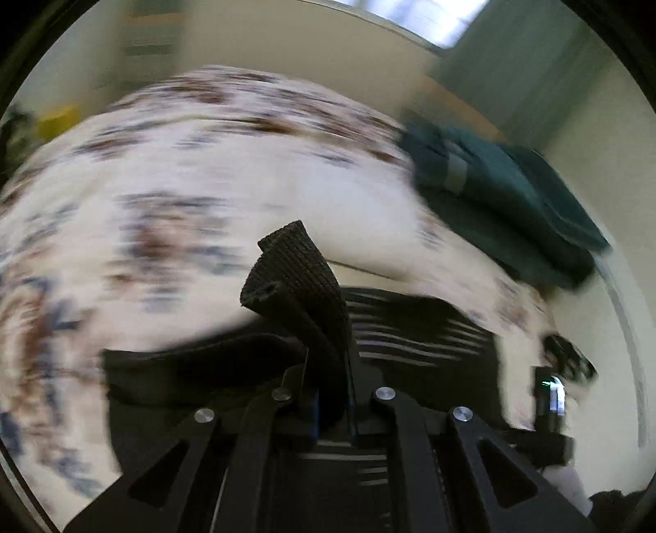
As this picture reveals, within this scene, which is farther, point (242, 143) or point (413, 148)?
point (413, 148)

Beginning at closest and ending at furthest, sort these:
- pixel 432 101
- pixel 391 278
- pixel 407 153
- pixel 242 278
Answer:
pixel 242 278, pixel 391 278, pixel 407 153, pixel 432 101

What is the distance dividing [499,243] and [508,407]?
1.497 ft

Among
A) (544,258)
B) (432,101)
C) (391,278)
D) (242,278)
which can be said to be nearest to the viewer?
(242,278)

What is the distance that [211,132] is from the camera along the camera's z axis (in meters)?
0.47

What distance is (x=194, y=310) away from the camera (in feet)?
0.86

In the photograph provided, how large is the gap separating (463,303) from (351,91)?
1.26 m

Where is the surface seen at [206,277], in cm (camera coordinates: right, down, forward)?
(-15.7, -0.1, 29.3)

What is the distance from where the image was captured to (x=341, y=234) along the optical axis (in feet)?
1.25

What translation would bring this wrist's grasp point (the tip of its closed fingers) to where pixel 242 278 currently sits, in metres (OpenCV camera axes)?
(-0.115, -0.035, 0.184)

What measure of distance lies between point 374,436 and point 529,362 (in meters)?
0.72

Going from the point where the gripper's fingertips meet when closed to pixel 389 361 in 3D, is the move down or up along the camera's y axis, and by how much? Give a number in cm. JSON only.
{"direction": "down", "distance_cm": 8.1}

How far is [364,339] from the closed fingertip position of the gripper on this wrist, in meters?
0.21

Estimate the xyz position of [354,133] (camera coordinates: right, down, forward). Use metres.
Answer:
(0.076, -0.460, 0.708)

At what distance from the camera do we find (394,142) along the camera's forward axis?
808 mm

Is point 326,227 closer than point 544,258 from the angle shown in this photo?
Yes

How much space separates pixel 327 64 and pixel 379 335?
1.39 metres

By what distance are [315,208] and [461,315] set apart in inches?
13.64

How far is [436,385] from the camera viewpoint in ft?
1.12

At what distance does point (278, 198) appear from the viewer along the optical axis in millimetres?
422

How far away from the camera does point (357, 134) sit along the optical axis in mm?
719

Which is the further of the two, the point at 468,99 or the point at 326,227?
the point at 468,99

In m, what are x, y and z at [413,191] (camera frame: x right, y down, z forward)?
(0.235, -0.243, 0.654)

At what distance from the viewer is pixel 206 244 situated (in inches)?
12.47

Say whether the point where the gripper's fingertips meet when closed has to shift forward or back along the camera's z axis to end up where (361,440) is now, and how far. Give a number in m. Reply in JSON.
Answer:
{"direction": "back", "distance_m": 0.066}

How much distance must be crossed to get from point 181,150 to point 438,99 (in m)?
1.27

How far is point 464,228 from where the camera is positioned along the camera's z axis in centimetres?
62.6
